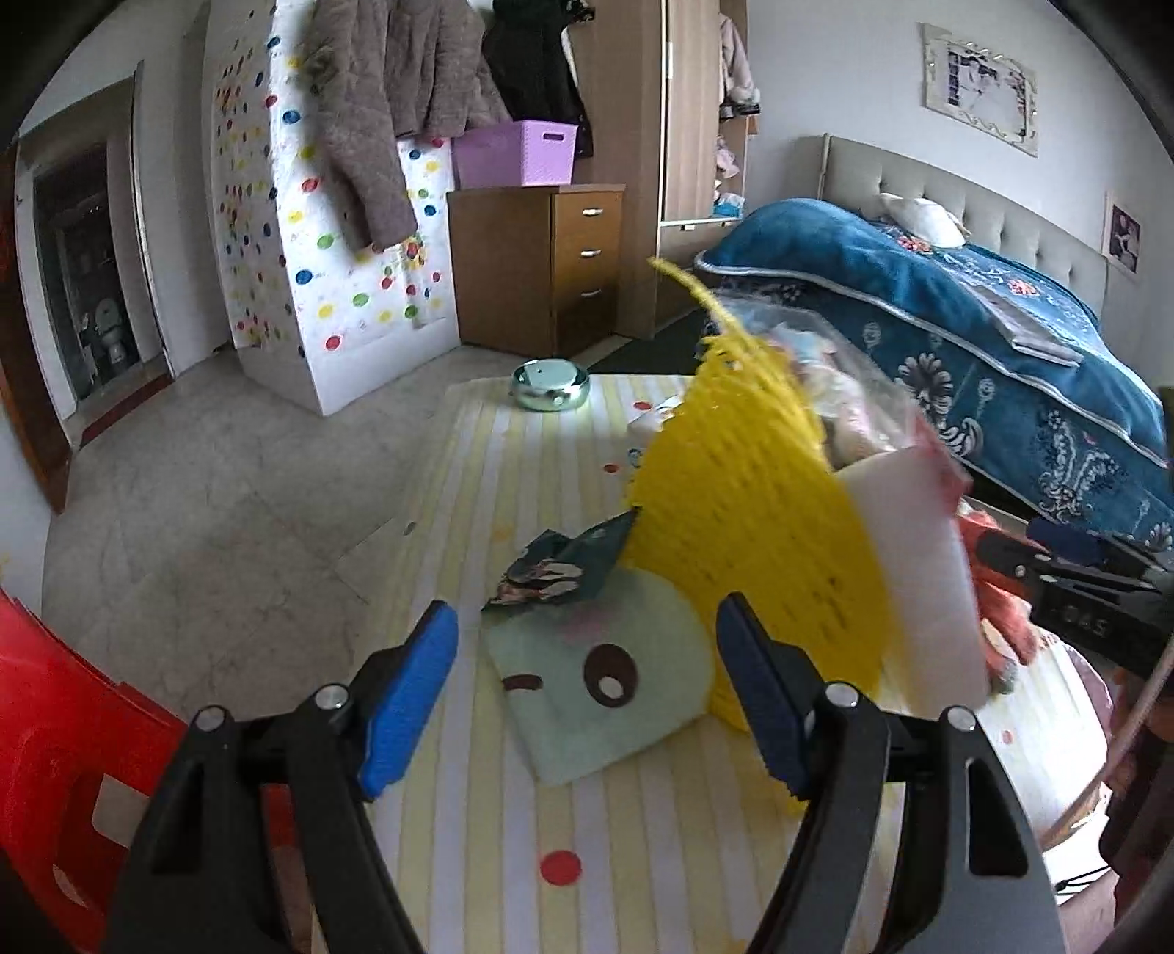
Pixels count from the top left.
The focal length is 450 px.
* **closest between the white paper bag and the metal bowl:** The white paper bag.
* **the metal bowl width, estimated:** 7 centimetres.
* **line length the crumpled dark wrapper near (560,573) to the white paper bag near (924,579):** 14 centimetres.
